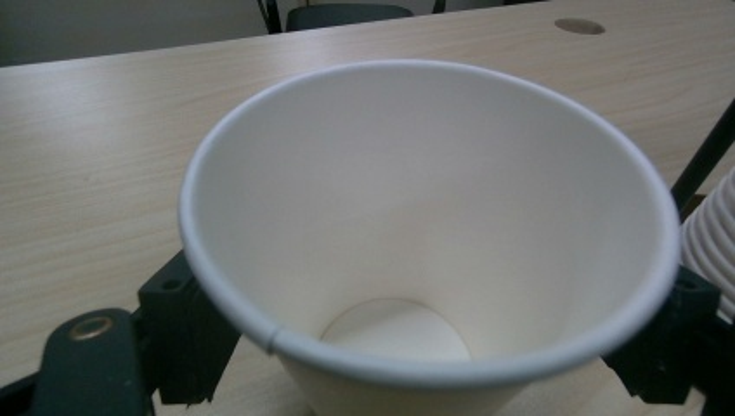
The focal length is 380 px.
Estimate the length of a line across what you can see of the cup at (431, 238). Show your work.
True size ≈ 7.2 cm
Endpoints: (182, 238), (678, 238)
Apparent size = 678 - 182 = 496 px
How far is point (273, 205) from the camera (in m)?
0.08
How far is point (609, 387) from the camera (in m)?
0.12
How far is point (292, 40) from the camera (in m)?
0.34
